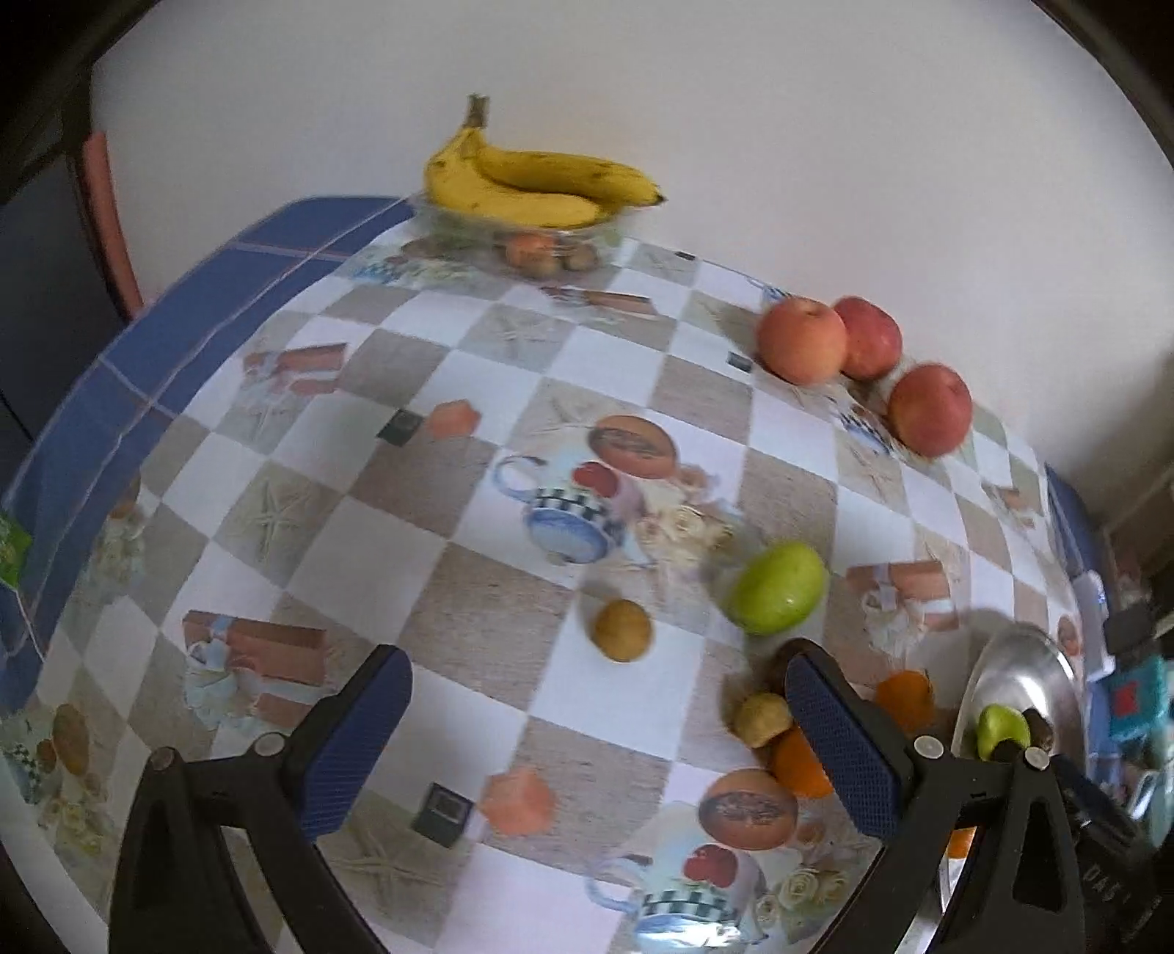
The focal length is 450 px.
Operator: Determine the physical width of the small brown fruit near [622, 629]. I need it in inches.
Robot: 1.1 in
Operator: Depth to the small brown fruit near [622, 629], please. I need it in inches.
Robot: 7.1 in
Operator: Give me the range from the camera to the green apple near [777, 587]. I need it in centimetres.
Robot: 18.8 cm
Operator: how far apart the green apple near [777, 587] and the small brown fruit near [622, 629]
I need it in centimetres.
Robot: 7.2 cm
